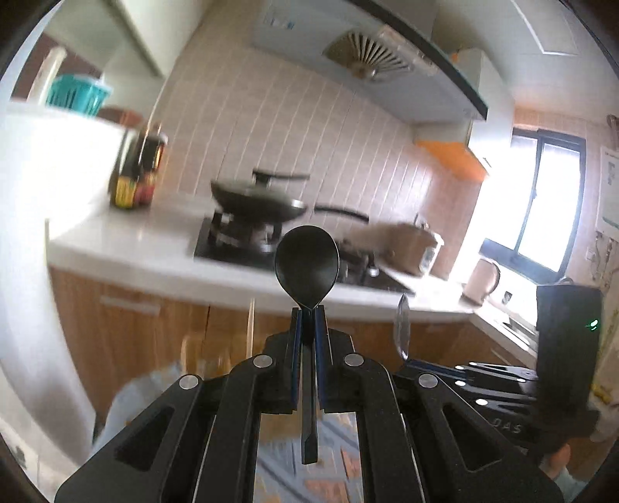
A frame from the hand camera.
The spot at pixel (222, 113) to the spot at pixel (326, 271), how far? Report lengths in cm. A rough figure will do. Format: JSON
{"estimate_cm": 96}
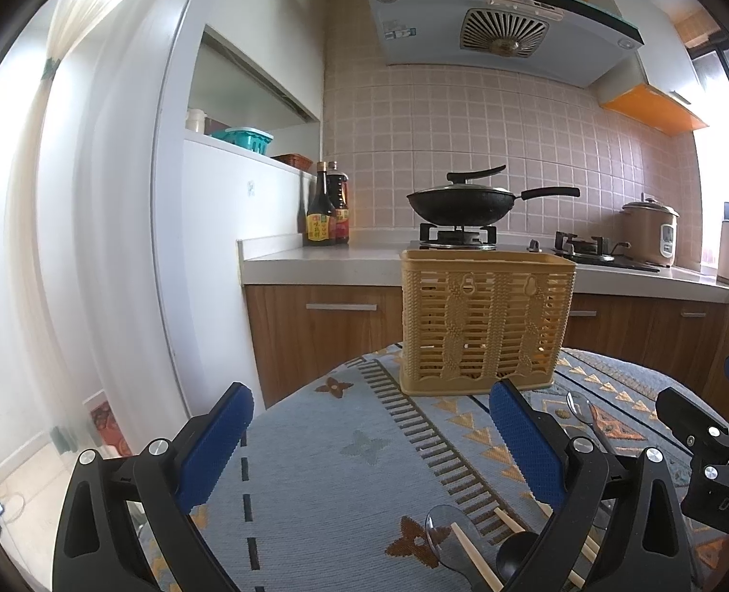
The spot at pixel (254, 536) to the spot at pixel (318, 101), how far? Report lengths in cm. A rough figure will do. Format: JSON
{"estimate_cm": 128}
